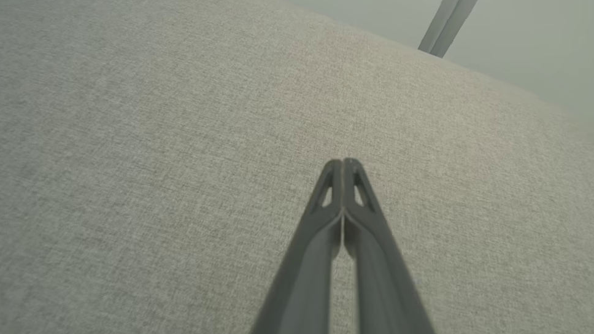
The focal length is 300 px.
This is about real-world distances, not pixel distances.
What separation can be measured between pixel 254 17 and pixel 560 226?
1.090 feet

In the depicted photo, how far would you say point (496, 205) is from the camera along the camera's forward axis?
0.651 ft

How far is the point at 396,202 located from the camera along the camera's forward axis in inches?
7.32

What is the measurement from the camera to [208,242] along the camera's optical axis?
15.3 centimetres

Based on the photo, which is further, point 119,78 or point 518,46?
point 518,46

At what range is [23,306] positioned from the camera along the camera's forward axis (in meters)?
0.128

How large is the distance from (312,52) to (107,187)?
0.205 m

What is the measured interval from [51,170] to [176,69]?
104 millimetres

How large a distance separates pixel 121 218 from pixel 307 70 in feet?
0.584

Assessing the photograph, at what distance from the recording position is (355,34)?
35.0 cm

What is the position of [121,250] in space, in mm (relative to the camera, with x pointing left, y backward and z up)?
(78, -146, -37)

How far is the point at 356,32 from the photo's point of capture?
0.355m

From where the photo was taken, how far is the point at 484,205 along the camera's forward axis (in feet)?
0.644

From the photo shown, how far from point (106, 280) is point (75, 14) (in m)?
0.231

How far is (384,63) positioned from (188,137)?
0.714 feet

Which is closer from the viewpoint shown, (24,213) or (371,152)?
(24,213)

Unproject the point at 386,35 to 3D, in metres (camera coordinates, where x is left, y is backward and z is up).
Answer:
(-0.212, -0.662, 0.309)

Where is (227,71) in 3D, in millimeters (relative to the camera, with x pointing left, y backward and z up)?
(52, -236, 75)

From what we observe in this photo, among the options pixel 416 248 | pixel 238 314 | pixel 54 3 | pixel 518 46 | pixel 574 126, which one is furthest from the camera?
pixel 518 46

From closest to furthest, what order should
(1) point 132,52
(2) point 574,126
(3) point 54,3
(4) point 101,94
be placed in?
1. (4) point 101,94
2. (1) point 132,52
3. (3) point 54,3
4. (2) point 574,126

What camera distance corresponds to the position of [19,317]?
0.126 metres

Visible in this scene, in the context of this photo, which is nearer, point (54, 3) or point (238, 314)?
point (238, 314)

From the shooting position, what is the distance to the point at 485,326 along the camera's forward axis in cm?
14.9
